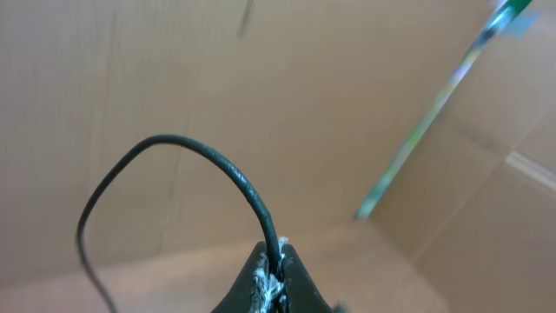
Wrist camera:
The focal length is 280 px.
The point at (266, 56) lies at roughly 47.2 centimeters from the camera.
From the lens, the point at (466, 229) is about 78.7 centimeters away.
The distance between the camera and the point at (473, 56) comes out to 75.6 centimeters.
